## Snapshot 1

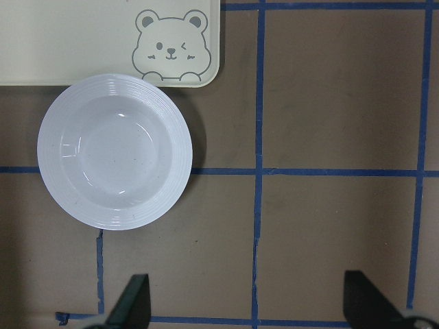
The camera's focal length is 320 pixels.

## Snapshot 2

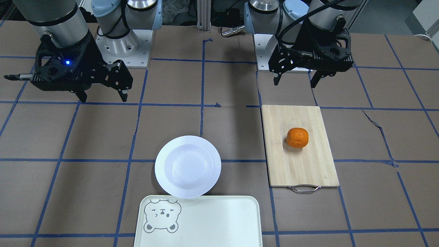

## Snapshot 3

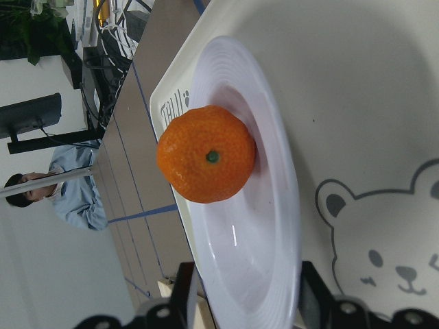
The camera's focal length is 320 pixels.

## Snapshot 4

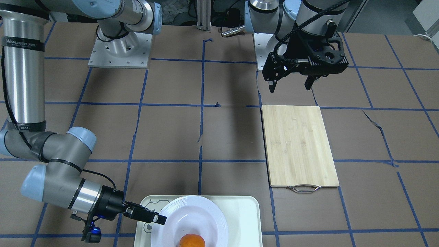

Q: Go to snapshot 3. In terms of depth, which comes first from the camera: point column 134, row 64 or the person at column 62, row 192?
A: Point column 134, row 64 is the nearer one.
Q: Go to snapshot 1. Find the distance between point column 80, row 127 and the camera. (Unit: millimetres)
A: Roughly 464 mm.
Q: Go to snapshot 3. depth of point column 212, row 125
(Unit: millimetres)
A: Depth: 213 mm.
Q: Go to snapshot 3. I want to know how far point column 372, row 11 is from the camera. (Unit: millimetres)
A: Approximately 150 mm.
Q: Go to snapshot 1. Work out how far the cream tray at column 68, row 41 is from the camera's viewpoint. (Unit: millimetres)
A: Approximately 467 mm.
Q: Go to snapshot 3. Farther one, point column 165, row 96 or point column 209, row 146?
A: Point column 165, row 96, I'd say.
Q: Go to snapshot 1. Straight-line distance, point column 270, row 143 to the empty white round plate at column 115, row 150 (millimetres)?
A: 233 mm
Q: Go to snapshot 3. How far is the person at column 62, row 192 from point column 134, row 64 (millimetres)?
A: Roughly 1620 mm in a straight line.
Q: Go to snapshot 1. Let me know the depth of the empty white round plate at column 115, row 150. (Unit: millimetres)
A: It's about 478 mm away.
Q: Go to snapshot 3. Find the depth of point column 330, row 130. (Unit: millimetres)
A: Estimated at 191 mm.
